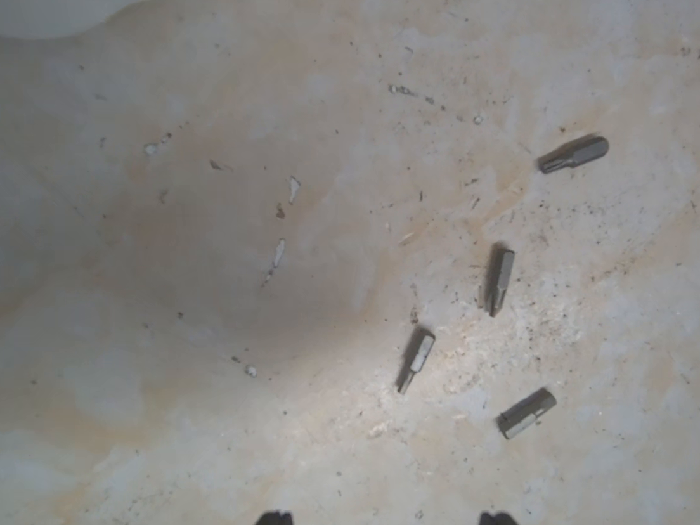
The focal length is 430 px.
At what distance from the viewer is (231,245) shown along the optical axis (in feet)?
0.487

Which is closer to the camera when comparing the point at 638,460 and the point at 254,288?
the point at 254,288

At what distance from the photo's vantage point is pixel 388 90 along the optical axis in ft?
0.473

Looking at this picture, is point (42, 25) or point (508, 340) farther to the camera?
point (508, 340)

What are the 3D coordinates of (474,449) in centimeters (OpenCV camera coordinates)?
(5.0, 7.1, 16.8)

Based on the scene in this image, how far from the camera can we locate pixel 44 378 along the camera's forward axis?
0.151 m

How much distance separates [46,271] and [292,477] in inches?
4.33

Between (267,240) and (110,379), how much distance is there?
7.2cm

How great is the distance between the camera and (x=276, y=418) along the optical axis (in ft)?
0.523

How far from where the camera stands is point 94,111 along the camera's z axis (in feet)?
0.457

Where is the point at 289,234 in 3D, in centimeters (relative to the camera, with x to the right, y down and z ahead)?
(-2.1, -0.9, 14.9)

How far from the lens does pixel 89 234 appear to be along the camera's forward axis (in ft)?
0.475

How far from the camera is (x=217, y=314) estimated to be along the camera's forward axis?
5.98 inches

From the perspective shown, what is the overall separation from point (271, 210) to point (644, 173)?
0.451 ft

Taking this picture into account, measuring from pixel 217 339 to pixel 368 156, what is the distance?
3.17 inches

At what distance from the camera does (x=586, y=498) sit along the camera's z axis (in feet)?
0.578

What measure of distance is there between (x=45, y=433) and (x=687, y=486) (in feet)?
0.856

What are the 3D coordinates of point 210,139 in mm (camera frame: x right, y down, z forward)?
(-45, -37, 143)

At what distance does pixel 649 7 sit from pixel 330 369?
0.165 meters

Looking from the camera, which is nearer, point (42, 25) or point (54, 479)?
point (42, 25)

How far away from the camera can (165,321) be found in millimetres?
151
